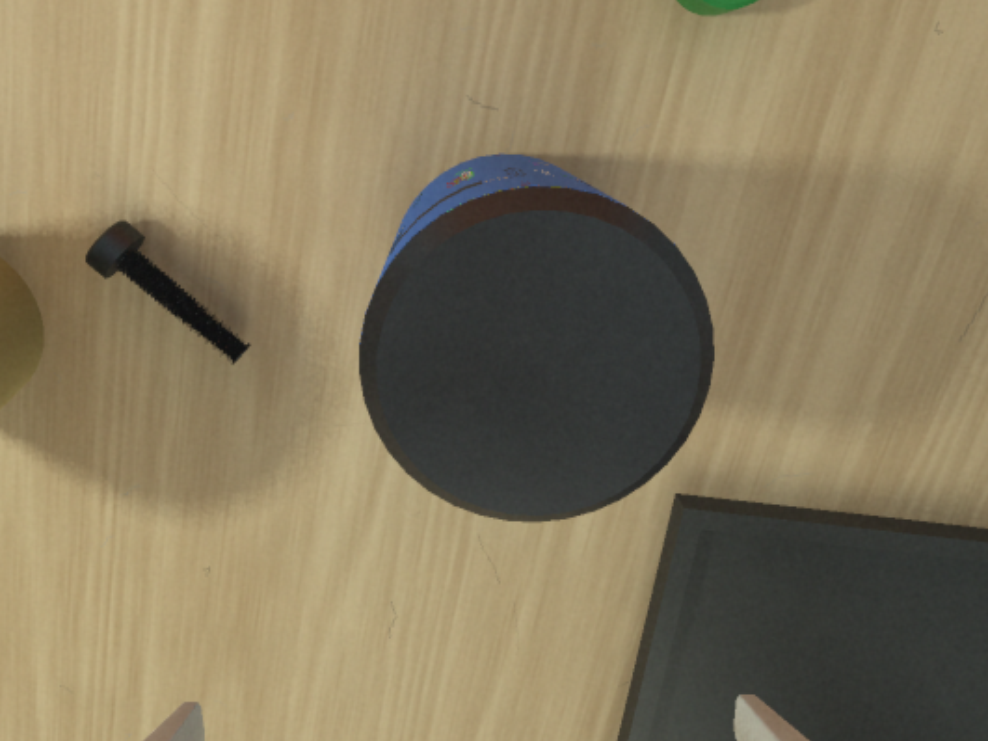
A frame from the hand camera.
Question: gripper has to go right for the can at pixel (533, 343)?
1. Yes
2. No
Answer: 1

Question: How much approach distance remains between the fingertips and the tray at pixel (828, 648)?
1. 143 mm
2. 68 mm
Answer: 1

Question: I need the approach-axis distance from the fingertips to the bolt at pixel (159, 283).
1. 75 mm
2. 130 mm
3. 24 mm
4. 43 mm
Answer: 2

